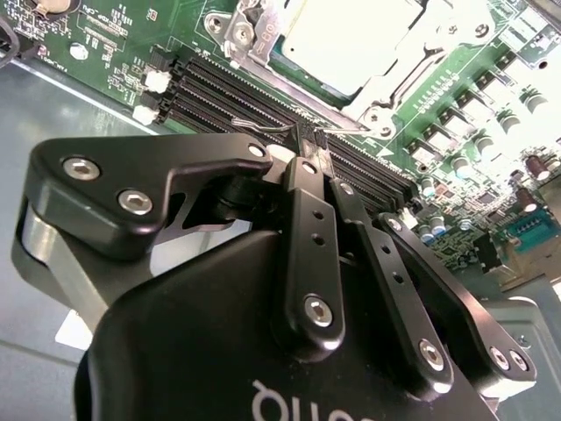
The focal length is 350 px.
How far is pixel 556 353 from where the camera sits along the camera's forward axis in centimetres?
16.7

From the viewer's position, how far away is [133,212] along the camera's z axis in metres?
0.071

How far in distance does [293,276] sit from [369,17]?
113mm

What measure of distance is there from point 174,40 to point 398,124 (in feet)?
0.373

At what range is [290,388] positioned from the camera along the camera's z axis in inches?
2.39

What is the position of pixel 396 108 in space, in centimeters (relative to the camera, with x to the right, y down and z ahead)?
(5.5, -4.7, 16.2)

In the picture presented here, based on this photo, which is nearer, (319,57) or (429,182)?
(319,57)

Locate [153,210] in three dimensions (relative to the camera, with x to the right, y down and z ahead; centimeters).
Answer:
(-2.7, 0.0, 7.4)

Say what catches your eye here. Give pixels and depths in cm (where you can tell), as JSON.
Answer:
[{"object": "thin wire lever", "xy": [262, 128]}, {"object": "cpu", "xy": [351, 35], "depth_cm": 14.0}]

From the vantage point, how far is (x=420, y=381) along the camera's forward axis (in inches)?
2.71

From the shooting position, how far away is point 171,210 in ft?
0.324

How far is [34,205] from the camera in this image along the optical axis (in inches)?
2.77

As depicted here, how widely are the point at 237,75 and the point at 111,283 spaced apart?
0.410 feet

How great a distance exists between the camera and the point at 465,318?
99mm

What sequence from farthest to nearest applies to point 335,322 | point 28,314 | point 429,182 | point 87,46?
1. point 429,182
2. point 87,46
3. point 28,314
4. point 335,322

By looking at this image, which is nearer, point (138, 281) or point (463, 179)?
point (138, 281)

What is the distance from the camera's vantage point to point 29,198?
0.071m

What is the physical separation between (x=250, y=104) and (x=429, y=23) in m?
0.086
